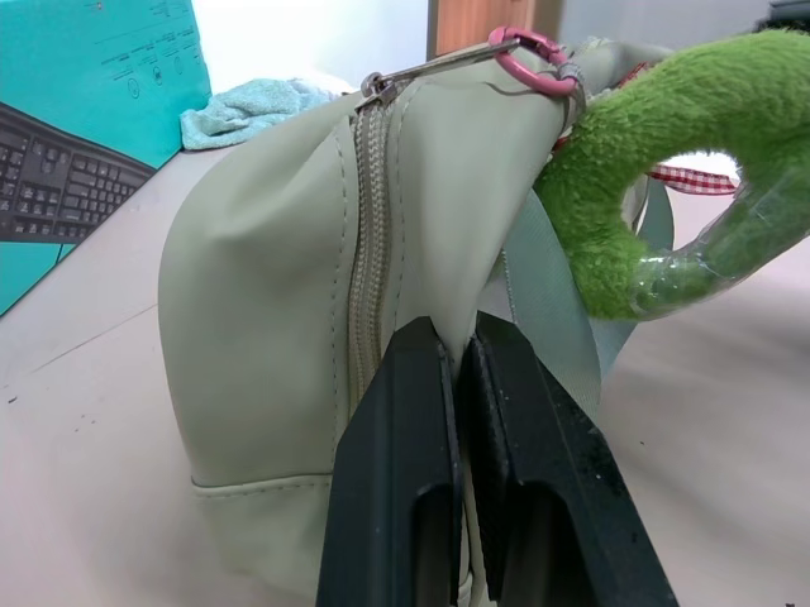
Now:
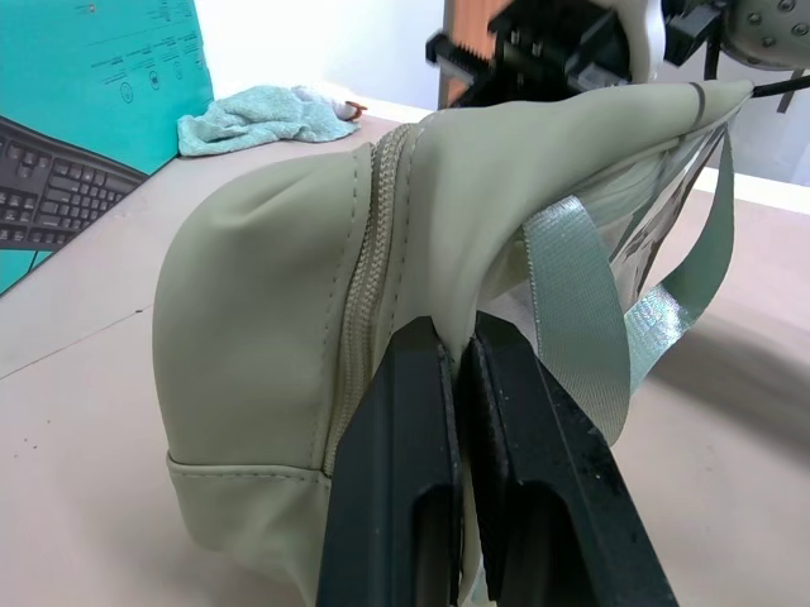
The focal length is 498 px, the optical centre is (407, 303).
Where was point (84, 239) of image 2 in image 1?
[102, 232]
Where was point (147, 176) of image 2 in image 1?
[155, 170]
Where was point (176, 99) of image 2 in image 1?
[178, 93]
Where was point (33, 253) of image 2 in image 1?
[59, 246]
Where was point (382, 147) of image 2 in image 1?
moved
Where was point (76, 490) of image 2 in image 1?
[135, 457]
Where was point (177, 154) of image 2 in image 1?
[181, 148]
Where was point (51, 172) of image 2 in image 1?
[70, 167]
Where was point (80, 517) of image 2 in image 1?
[142, 480]
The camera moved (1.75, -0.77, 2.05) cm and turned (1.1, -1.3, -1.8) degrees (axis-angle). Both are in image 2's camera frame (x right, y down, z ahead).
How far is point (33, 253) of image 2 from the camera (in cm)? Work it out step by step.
In image 1: (59, 246)
Lens distortion: too large to triangulate
Depth by eye: about 33.7 cm
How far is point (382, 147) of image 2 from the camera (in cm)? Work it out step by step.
In image 1: it moved, so can't triangulate
Depth by eye: about 10.4 cm
